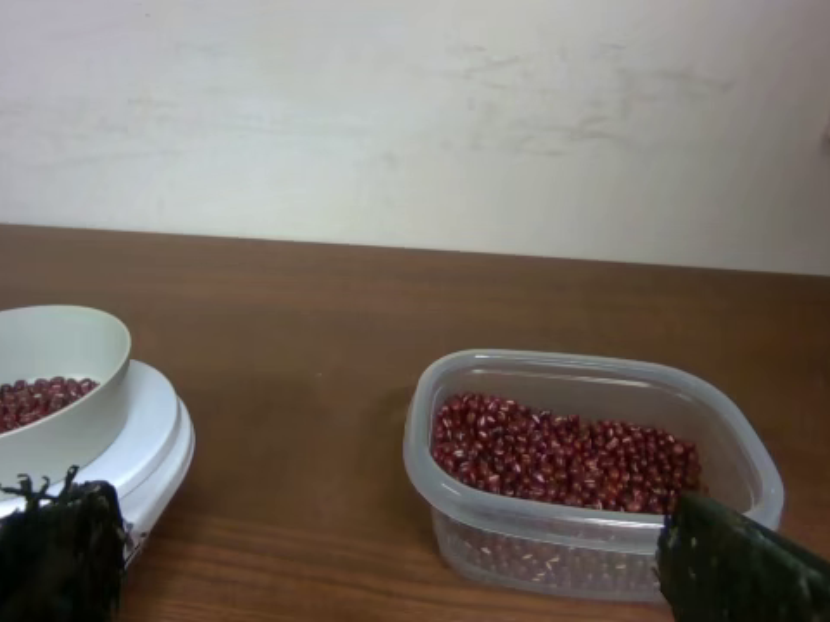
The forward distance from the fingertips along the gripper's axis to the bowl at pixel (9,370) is 20.7 cm.
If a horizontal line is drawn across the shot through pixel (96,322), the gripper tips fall below it.
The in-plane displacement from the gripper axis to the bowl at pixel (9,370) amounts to 22.9 cm to the left and 9.5 cm down.
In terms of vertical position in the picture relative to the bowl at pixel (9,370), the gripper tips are further down.
